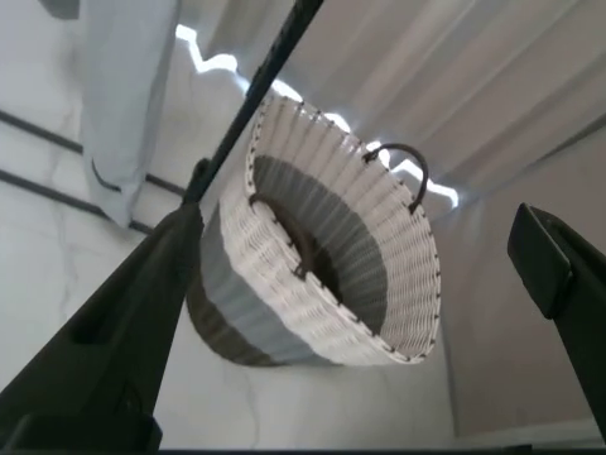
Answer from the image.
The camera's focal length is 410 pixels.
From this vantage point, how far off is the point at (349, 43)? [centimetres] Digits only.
130.9
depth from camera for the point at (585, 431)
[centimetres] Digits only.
89.1
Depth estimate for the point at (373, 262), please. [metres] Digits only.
0.892
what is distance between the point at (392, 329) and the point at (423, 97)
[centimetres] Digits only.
95.3
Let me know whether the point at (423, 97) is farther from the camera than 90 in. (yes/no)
No
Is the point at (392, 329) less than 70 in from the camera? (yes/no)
Yes
